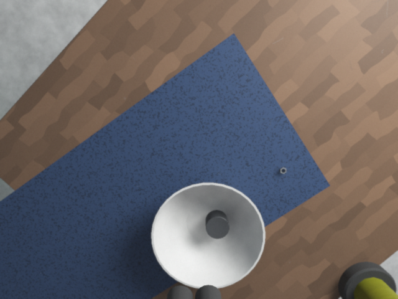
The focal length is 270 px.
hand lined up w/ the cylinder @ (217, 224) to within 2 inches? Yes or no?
No
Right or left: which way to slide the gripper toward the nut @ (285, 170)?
For the nut @ (285, 170), it's right.
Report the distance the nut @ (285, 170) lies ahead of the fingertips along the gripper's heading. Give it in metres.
0.302 metres more.
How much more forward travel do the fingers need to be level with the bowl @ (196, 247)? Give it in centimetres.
Roughly 30.6 centimetres ahead of the tips.
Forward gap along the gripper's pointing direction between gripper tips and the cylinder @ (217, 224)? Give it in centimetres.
The cylinder @ (217, 224) is 27.8 centimetres ahead.
